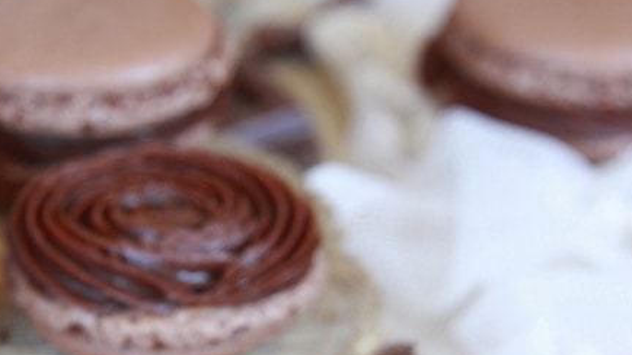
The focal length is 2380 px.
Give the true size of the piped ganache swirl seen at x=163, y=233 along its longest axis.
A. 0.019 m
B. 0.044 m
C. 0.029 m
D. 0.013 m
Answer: B
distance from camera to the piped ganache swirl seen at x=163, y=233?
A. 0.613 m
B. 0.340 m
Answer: B
